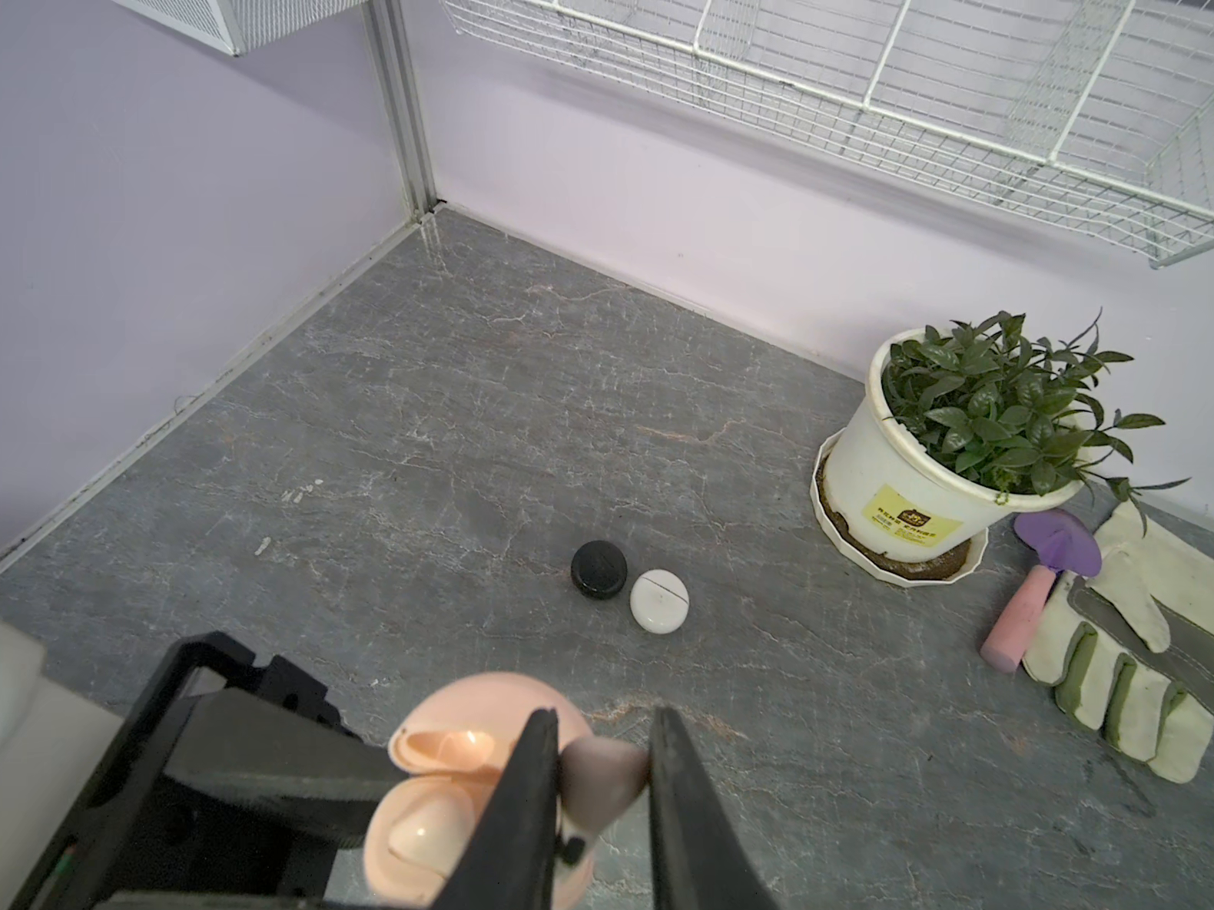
If the wrist turned the camera away from the work glove at (x=1132, y=650), would it be turning left or right?
Left
If a robot misplaced the work glove at (x=1132, y=650) onto the white puck at (x=661, y=597)'s location, which direction in the image fixes it, left or right?
Right
